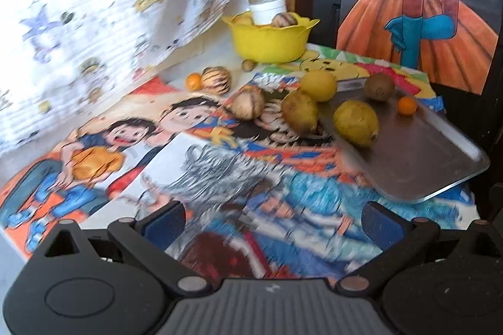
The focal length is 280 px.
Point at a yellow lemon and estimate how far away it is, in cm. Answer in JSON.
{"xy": [318, 85], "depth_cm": 44.1}
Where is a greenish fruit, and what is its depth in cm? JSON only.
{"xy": [300, 111], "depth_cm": 35.9}
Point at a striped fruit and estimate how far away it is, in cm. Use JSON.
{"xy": [216, 79], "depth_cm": 44.3}
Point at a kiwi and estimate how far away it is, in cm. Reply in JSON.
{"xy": [379, 87], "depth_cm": 44.0}
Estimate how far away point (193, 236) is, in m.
0.219
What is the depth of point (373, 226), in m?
0.123
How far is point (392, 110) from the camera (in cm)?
44.5
